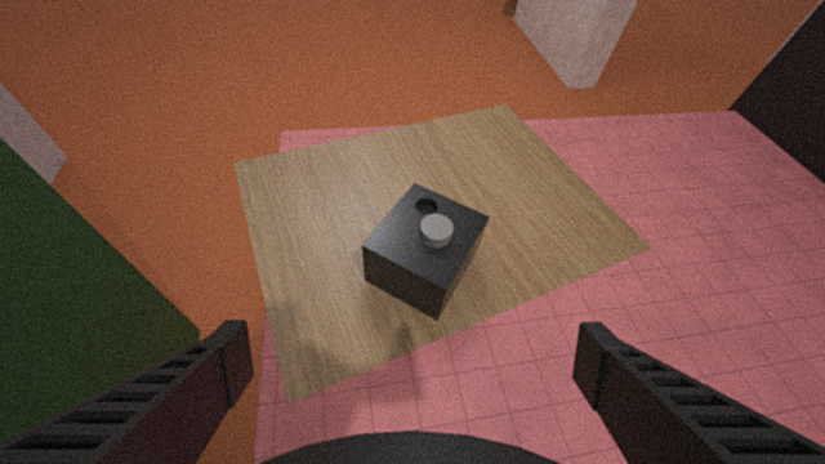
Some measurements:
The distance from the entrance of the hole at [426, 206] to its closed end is 11 mm.
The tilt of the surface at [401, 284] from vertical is 0 degrees.
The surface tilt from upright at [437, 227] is 90 degrees.
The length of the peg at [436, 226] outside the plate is 13 mm.
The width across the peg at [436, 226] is 30 mm.
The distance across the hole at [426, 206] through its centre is 23 mm.
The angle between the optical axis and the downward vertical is 38 degrees.
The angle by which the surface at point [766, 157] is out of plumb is 90 degrees.
